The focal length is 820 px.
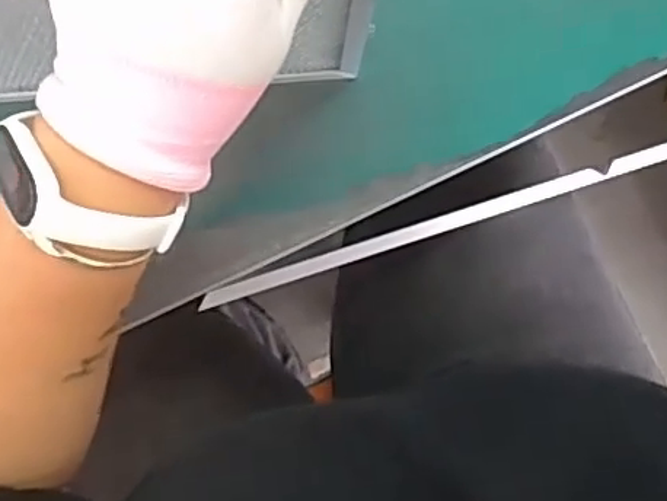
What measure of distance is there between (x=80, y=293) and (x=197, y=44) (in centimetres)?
10.8

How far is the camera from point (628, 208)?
4.274 feet

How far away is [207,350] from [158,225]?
38.9 cm

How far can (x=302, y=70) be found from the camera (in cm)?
47.4

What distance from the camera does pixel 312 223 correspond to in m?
0.492

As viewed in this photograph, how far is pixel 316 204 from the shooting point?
1.623 ft

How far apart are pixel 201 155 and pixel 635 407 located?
180mm

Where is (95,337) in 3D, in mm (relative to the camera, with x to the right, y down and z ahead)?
(-95, 33, 329)

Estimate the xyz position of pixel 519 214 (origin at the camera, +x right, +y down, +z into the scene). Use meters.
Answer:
(0.144, -0.031, 0.650)

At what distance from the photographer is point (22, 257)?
0.978 feet

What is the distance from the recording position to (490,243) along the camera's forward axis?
0.636m

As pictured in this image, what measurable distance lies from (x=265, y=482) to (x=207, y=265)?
0.202m

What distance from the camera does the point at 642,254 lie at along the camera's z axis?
51.55 inches

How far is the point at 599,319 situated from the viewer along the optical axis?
2.157 ft

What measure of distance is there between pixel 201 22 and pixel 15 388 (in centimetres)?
16.6

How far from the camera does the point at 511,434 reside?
0.309 meters

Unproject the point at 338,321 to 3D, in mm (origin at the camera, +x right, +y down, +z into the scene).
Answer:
(3, 56, 709)
